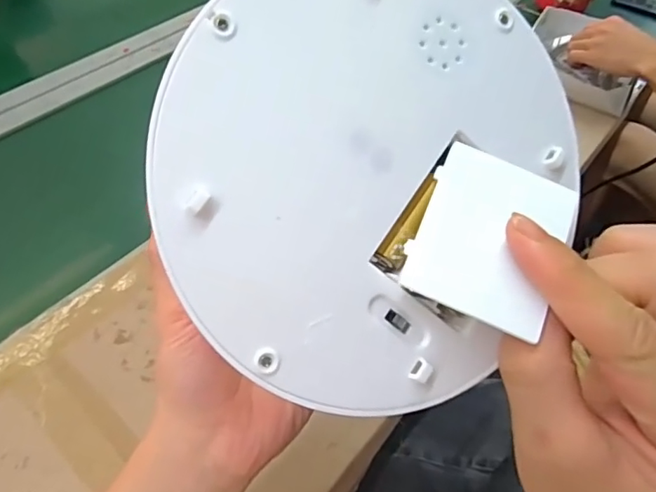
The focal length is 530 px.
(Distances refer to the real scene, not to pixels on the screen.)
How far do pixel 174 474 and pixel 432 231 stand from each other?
177 mm

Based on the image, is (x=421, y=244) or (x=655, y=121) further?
(x=655, y=121)

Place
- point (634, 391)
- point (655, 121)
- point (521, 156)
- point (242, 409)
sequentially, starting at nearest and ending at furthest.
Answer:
1. point (634, 391)
2. point (521, 156)
3. point (242, 409)
4. point (655, 121)

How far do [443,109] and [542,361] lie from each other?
89 millimetres

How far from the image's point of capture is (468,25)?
0.596 ft

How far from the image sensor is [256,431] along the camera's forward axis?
0.854 feet

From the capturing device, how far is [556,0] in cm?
102.8

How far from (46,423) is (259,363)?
42.0 cm

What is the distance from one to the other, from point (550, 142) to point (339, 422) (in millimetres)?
376

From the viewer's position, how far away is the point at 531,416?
0.584 ft

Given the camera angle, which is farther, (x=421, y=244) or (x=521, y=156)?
(x=521, y=156)

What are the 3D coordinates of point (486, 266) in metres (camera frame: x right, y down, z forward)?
(0.052, 0.006, 0.174)

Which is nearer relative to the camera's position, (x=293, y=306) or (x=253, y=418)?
(x=293, y=306)

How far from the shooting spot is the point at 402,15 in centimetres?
17.2

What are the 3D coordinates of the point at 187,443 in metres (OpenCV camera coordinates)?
(-0.067, 0.094, 0.256)

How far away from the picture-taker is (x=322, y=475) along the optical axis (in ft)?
1.589

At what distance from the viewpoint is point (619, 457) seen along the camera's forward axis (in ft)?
0.573

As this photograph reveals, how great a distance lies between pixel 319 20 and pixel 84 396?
0.464m

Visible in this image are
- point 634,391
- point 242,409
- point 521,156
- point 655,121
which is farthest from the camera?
point 655,121

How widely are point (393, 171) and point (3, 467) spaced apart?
0.474 m

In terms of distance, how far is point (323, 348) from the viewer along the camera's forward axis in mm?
170

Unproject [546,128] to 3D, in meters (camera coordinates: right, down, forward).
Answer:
(0.082, -0.044, 0.198)

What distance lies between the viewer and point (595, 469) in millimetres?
175
